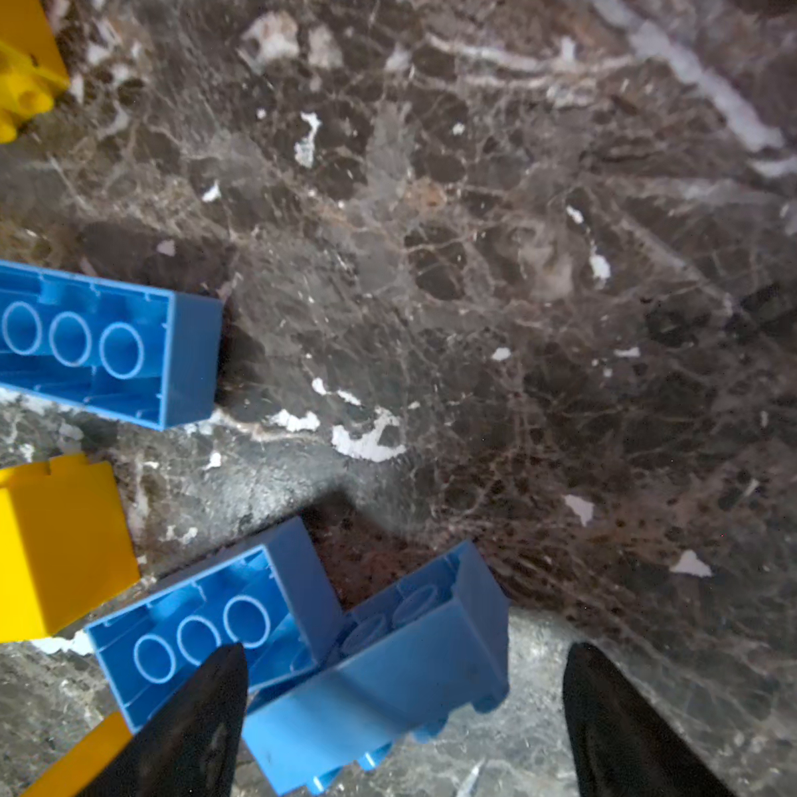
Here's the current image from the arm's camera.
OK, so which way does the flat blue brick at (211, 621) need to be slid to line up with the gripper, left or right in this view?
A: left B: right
B: right
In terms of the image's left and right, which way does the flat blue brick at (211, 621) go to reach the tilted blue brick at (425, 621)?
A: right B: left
A: right
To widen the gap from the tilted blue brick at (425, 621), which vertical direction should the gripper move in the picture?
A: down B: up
A: down
